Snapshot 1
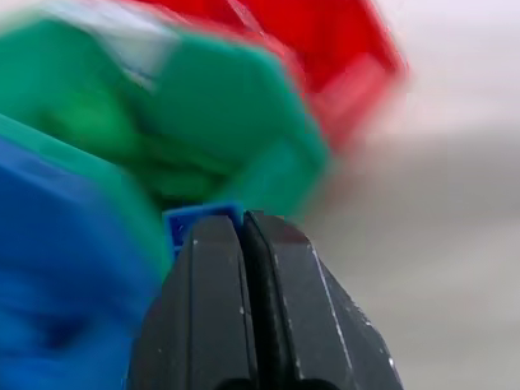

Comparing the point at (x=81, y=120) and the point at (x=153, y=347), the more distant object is the point at (x=81, y=120).
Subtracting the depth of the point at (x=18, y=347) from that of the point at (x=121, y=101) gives ten centimetres.
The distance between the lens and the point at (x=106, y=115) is twenty-seven centimetres.
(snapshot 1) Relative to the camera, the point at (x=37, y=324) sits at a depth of nineteen centimetres.
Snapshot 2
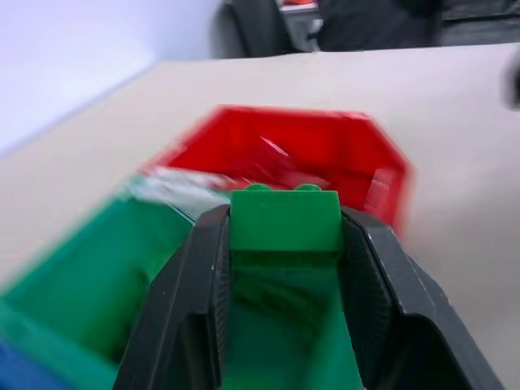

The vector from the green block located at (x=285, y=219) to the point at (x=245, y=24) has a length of ninety-nine centimetres.
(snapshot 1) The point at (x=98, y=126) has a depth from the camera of twenty-seven centimetres.
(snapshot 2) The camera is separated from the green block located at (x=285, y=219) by nine centimetres.
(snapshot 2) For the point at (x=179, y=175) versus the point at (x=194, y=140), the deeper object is the point at (x=194, y=140).
